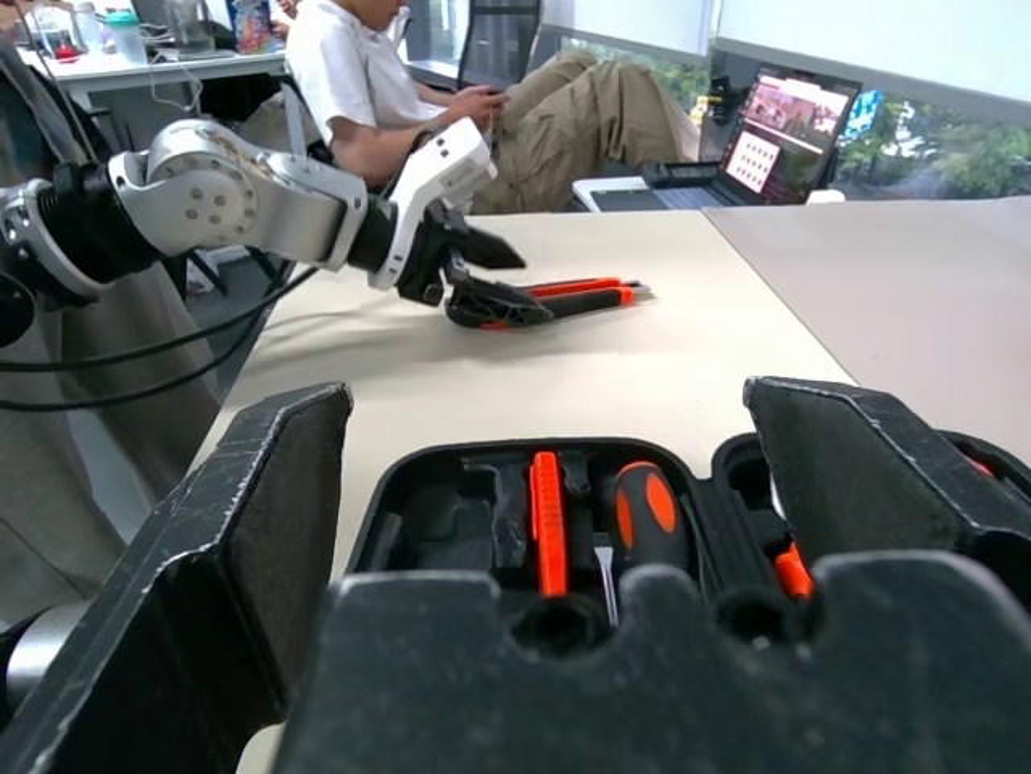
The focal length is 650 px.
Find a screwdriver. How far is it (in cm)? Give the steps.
Position in the image: (650, 523)
Opposite edges: (617, 516), (682, 516)
Size in the image = 682 - 617 = 65 px
Physical size ~ 2.5 cm
Depth = focal length * physical size / size in the image = 650 * 2.5 / 65 = 25.0 cm
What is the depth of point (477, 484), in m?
0.290
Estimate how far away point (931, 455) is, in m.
0.066
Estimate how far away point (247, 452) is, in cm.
6.9
